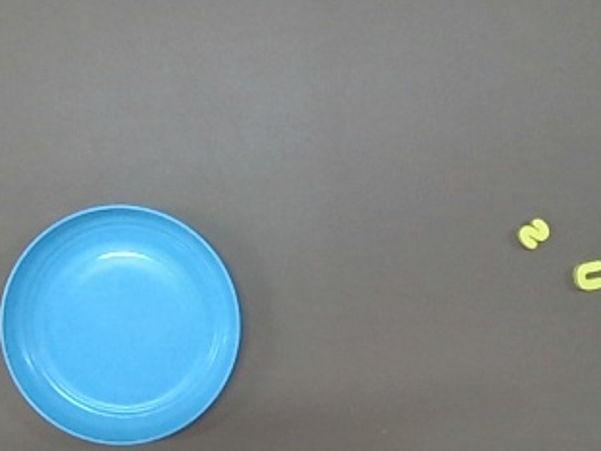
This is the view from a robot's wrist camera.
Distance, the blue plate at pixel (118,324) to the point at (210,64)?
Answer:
About 23.2 centimetres.
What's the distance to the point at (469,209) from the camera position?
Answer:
About 64.8 centimetres.
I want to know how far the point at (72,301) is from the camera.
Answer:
About 61.1 centimetres.
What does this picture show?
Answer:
It shows a blue plate and two small yellow-green letter-shaped pieces on a plain grey-brown surface.
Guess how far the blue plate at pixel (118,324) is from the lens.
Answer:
About 61.5 centimetres.
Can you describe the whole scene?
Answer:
An empty, round blue plate sits at the lower left of a plain grey-brown surface, seen from above. Over at the right are two small yellow-green pieces shaped like letters, one of them cut off by the edge of the picture. The rest of the surface is bare.
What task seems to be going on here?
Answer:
The robot may be about to pick up the small letter-shaped pieces, perhaps to put them on the plate.
